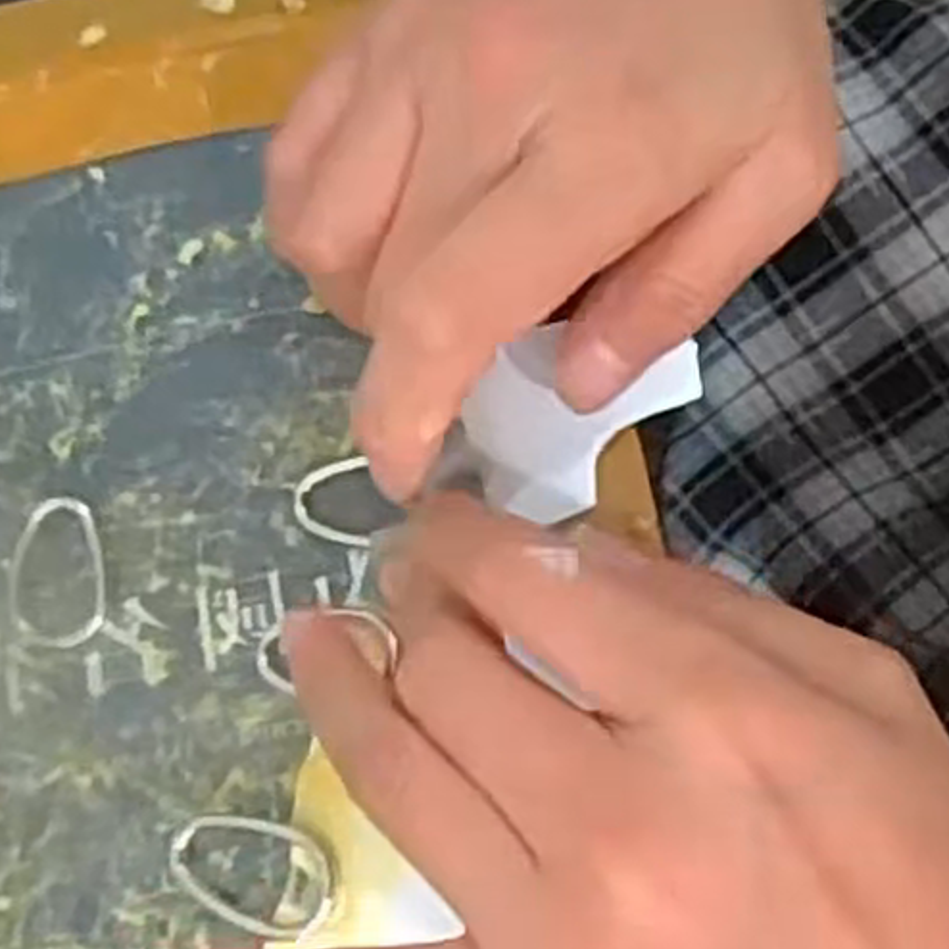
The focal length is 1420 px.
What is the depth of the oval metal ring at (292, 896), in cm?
26.6
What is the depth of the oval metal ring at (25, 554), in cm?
27.9
